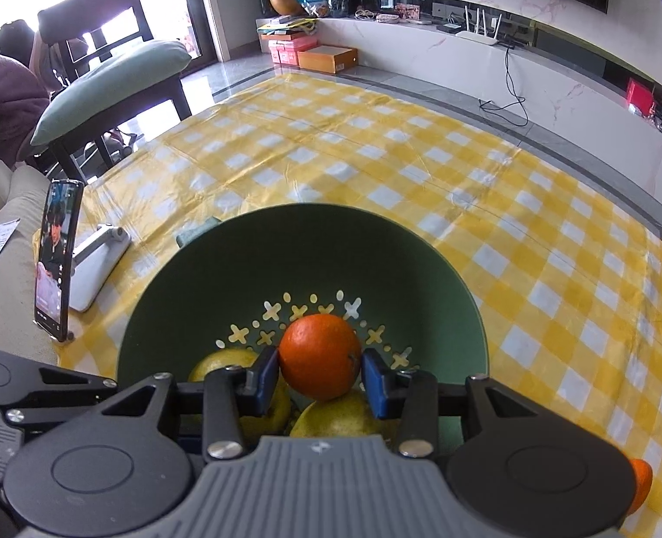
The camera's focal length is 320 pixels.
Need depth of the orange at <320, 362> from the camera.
12.8 cm
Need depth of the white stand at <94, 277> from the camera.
28.9 cm
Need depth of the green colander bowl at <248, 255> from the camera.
22.2 cm
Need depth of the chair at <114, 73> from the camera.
56.3 cm
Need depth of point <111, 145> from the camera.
124.1 cm
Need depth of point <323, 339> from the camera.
13.2 cm
